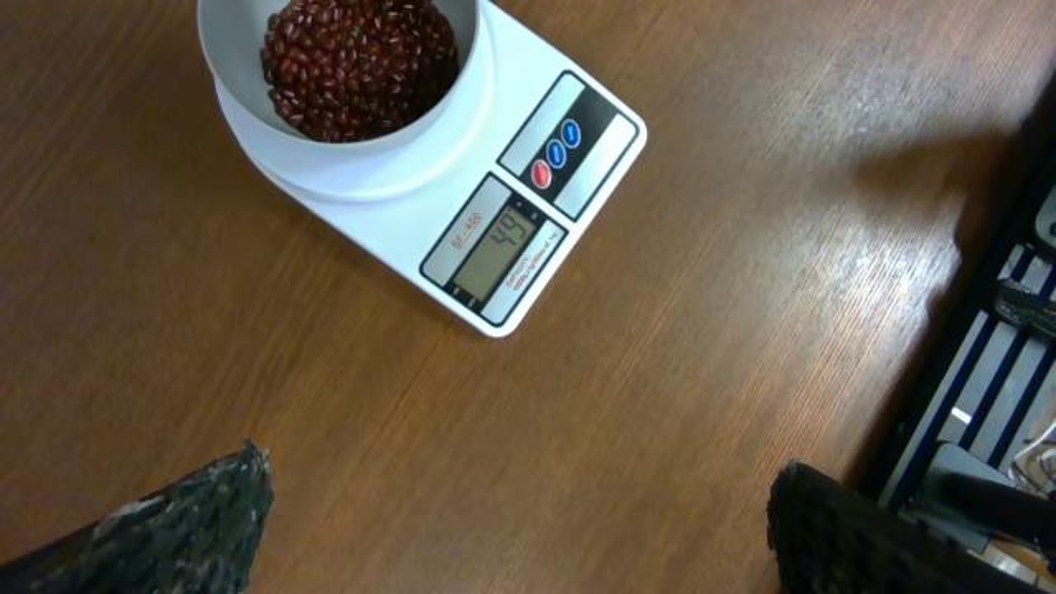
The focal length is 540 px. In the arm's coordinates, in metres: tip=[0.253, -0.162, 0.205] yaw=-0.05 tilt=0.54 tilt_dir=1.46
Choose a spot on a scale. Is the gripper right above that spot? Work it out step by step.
Scale: pixel (471, 207)
Spot straight below the gripper: (512, 386)
Gap right in the image ≈ -0.025 m
Gap up in the image ≈ 0.099 m
Image right, in the arm's axes = (cos(yaw), sin(yaw)) = (cos(-0.05), sin(-0.05)) = (0.999, -0.050)
Image up, in the arm's axes = (-sin(yaw), cos(yaw)) = (0.050, 0.999)
Move = gap right · image right + gap up · image up = -0.025 · (0.999, -0.050) + 0.099 · (0.050, 0.999) = (-0.020, 0.100) m
New position = tip + move = (0.253, -0.162) + (-0.020, 0.100) = (0.233, -0.062) m
Length of the move = √((-0.020)² + 0.100²) = 0.102 m
Lined up (within 0.02 m)? 0.102 ≥ 0.02, so no
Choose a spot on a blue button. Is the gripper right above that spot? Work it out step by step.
Blue button: pixel (570, 129)
Spot straight below the gripper: (512, 386)
Gap right in the image ≈ 0.030 m
Gap up in the image ≈ 0.146 m
Image right, in the arm's axes = (cos(yaw), sin(yaw)) = (cos(-0.05), sin(-0.05)) = (0.999, -0.050)
Image up, in the arm's axes = (-sin(yaw), cos(yaw)) = (0.050, 0.999)
Move = gap right · image right + gap up · image up = 0.030 · (0.999, -0.050) + 0.146 · (0.050, 0.999) = (0.037, 0.144) m
New position = tip + move = (0.253, -0.162) + (0.037, 0.144) = (0.290, -0.018) m
Length of the move = √(0.037² + 0.144²) = 0.149 m
Lined up (within 0.02 m)? 0.149 ≥ 0.02, so no
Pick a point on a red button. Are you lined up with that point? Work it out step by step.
Red button: pixel (540, 170)
Spot straight below the gripper: (512, 386)
Gap right in the image ≈ 0.013 m
Gap up in the image ≈ 0.122 m
Image right, in the arm's axes = (cos(yaw), sin(yaw)) = (cos(-0.05), sin(-0.05)) = (0.999, -0.050)
Image up, in the arm's axes = (-sin(yaw), cos(yaw)) = (0.050, 0.999)
Move = gap right · image right + gap up · image up = 0.013 · (0.999, -0.050) + 0.122 · (0.050, 0.999) = (0.019, 0.121) m
New position = tip + move = (0.253, -0.162) + (0.019, 0.121) = (0.272, -0.041) m
Length of the move = √(0.019² + 0.121²) = 0.122 m
Lined up (within 0.02 m)? 0.122 ≥ 0.02, so no
